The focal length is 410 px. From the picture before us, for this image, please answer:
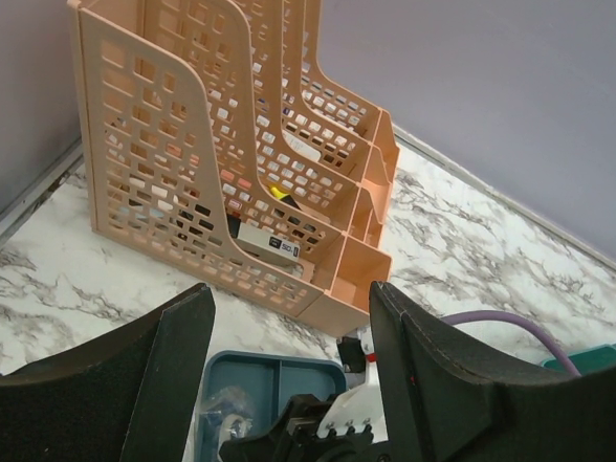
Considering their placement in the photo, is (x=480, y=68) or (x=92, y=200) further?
(x=480, y=68)

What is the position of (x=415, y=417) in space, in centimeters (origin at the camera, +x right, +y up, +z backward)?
(2.3, -4.1, -8.8)

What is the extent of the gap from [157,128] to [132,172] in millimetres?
70

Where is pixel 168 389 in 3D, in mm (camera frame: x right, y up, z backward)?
(-34, -38, -99)

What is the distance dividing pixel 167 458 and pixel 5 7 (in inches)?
15.15

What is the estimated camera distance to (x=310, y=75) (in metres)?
0.602

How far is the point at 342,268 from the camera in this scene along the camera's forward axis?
526 millimetres

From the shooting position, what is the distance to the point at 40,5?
0.358m

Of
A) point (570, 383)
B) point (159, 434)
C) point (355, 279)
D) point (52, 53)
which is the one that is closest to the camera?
point (570, 383)

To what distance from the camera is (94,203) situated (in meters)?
0.408

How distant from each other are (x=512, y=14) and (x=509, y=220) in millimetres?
347

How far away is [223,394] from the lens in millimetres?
408

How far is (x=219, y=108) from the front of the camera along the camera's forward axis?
385 mm

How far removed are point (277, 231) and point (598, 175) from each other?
1.912ft

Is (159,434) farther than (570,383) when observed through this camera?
Yes

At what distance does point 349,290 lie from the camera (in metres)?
0.537

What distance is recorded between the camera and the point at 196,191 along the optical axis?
0.353 meters

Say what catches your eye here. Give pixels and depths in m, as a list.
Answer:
- orange rack (213, 172): 0.322 m
